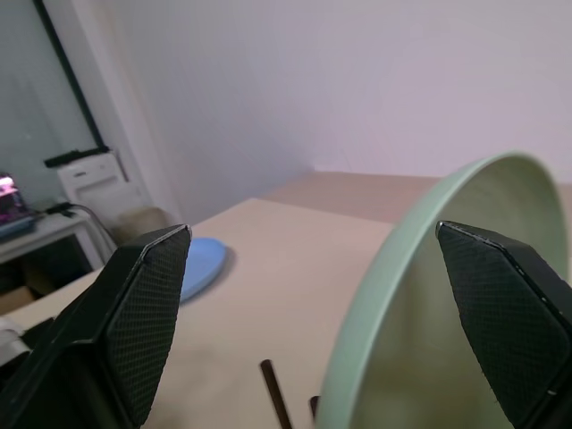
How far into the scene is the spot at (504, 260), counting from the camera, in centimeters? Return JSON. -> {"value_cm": 7.2}
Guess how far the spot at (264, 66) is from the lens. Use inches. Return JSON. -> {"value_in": 33.0}
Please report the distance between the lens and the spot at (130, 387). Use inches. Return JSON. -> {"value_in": 2.5}
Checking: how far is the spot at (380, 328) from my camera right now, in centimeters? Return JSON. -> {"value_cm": 8.9}
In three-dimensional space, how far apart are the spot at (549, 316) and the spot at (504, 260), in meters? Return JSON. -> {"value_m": 0.014}
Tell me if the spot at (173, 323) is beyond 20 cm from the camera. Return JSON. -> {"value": false}
